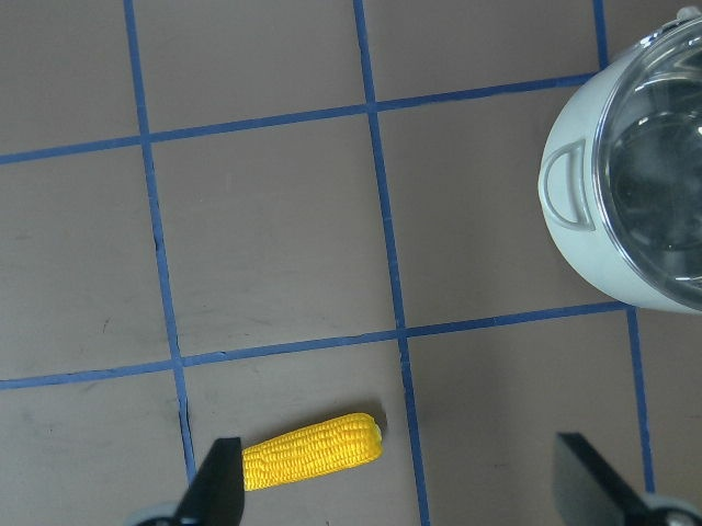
If I flick the pot at (581, 242) sideways toward whichever left-or-right border of the image is closest, does it go left or right? right
Suppose the picture is rotated 180 degrees. Which side of the gripper would the corn then be on, right or left? right
Pushing the pot at (581, 242) from its left side in the image, would it travel toward the edge or the middle of the photo? the edge
